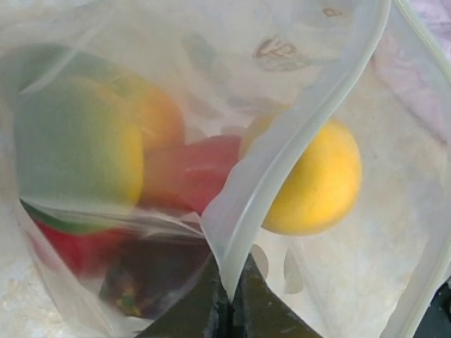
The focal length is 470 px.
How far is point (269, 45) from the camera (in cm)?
40.9
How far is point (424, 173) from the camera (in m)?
0.516
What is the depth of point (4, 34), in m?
0.313
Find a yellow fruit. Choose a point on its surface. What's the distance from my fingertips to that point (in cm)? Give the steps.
Where the fingertips would meet: pixel (233, 262), depth ≈ 14.9 cm
Yellow fruit: pixel (317, 195), depth ≈ 20.5 cm
Forward = object depth - fingertip depth = 20.5 - 14.9 = 5.6 cm
Right of the fingertips ≈ 3.7 cm
Down from the fingertips ≈ -2.2 cm
Distance = sqrt(forward^2 + right^2 + down^2) = sqrt(5.6^2 + 3.7^2 + (-2.2)^2) = 7.1 cm
